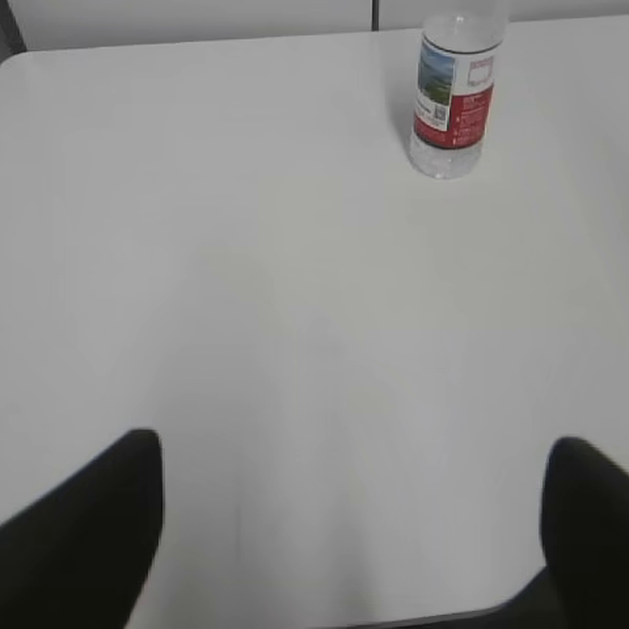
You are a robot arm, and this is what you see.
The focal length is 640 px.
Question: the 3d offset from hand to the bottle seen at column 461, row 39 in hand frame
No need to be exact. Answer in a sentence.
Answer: Head 8 centimeters to the right, 8 centimeters up and 41 centimeters forward.

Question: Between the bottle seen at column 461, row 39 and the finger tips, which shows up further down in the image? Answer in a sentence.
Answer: The finger tips are further down in the image.

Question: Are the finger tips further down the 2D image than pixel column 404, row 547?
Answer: No.

